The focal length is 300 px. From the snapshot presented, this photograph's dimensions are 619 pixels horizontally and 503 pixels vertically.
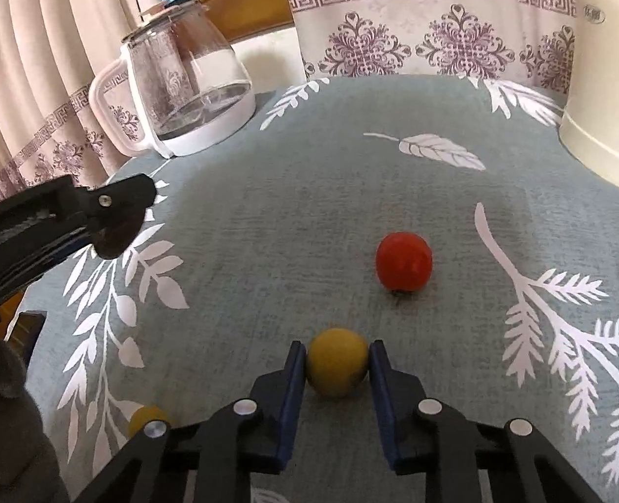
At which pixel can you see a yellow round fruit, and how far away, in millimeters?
[338,362], 108 millimeters

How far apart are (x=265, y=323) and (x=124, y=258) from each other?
0.546 feet

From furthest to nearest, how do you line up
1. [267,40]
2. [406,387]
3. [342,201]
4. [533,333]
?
[267,40]
[342,201]
[533,333]
[406,387]

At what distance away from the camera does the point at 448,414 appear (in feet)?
0.219

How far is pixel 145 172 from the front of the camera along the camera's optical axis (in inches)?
13.92

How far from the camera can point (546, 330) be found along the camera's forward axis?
0.106m

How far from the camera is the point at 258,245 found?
19.6cm

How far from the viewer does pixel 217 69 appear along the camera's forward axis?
312 millimetres

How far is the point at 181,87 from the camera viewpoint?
30.7 centimetres

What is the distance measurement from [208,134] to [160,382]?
0.944ft

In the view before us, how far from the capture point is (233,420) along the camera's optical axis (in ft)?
0.228

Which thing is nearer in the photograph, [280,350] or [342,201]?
[280,350]

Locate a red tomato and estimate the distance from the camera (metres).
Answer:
(404, 261), 0.131 metres

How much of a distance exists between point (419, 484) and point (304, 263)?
0.129 metres

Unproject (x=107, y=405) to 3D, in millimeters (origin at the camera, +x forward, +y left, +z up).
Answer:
(140, 130, -93)

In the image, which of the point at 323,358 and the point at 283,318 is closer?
the point at 323,358

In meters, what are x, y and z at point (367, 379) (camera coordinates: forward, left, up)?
(0.121, -0.025, -0.056)

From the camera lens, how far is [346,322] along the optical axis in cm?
14.3

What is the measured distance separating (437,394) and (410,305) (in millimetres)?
46
